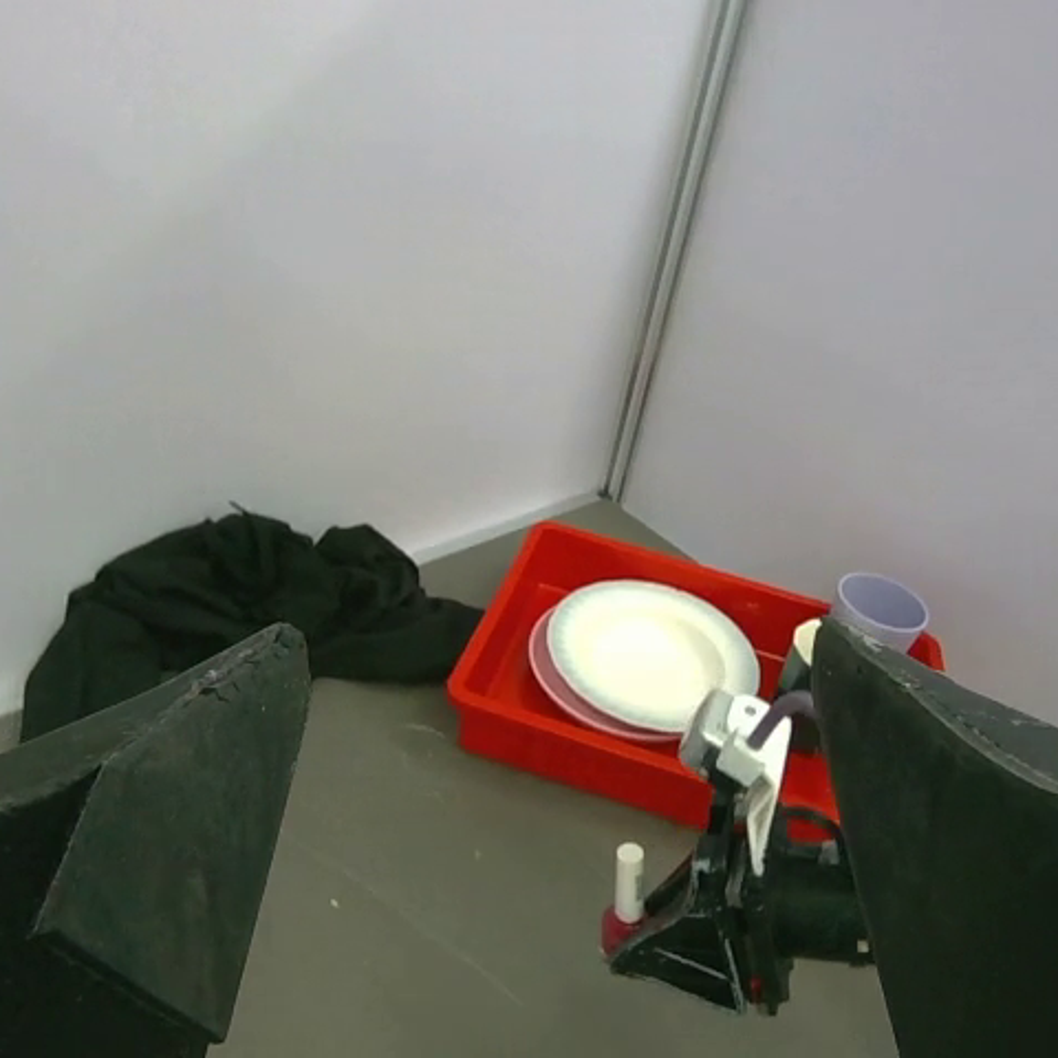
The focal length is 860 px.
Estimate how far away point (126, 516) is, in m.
0.732
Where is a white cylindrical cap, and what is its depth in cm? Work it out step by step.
Pixel: (631, 854)
Edge pixels: (628, 843), (628, 922)
Size in the image = 922 - 843 = 79 px
True size ~ 4.6 cm
Depth = focal length * true size / size in the image = 860 * 4.6 / 79 = 50.1 cm
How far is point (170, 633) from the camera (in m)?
0.749
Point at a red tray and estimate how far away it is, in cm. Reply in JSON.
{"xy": [512, 726], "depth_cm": 70.2}
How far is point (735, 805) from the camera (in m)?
0.420
